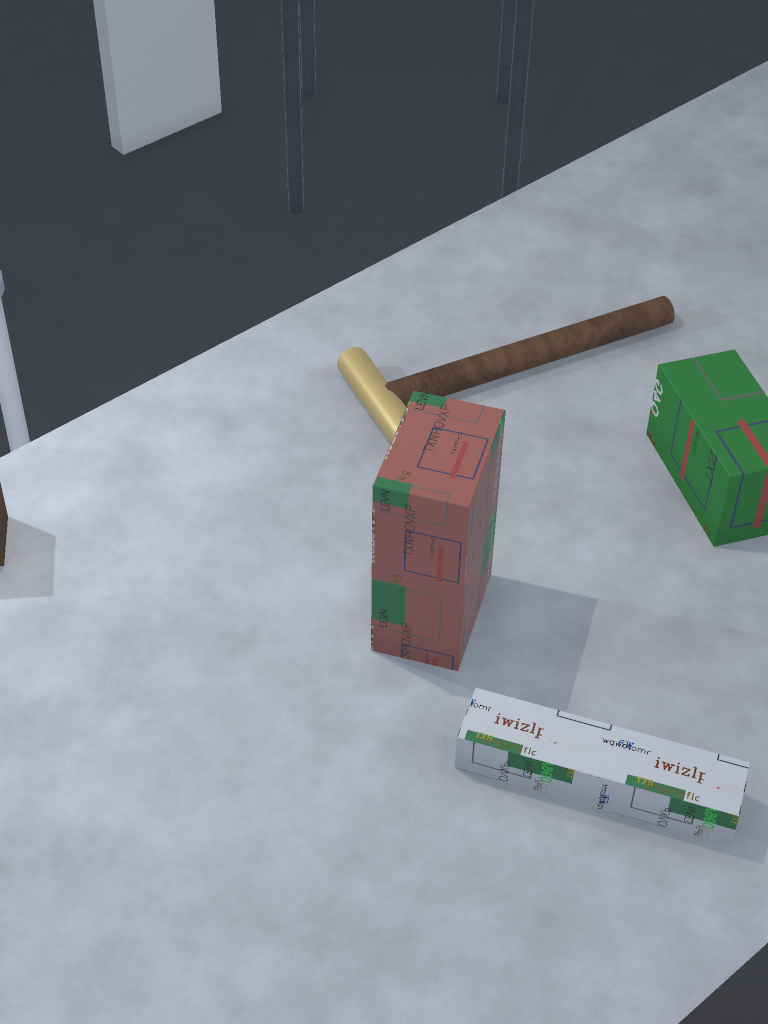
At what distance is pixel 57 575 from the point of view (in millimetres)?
1187

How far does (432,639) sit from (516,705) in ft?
0.27

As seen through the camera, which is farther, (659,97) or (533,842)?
(659,97)

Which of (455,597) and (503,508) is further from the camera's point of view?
(503,508)

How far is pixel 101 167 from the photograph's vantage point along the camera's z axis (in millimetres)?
2992

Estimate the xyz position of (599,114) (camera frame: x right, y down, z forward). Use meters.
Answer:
(0.417, -0.770, 3.136)

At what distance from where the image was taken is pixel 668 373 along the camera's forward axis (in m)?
1.24

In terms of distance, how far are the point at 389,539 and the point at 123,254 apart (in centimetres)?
187.4

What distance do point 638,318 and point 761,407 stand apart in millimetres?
189

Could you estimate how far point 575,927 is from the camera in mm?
992

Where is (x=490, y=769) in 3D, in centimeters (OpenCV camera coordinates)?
(7.0, 16.9, 106.1)

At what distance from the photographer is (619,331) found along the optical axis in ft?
4.47

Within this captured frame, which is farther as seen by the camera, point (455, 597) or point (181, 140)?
point (181, 140)

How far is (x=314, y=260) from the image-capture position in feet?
9.20

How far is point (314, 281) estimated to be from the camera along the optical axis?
276.4 centimetres

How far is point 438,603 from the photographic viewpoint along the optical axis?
1084 millimetres

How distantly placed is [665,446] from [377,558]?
309mm

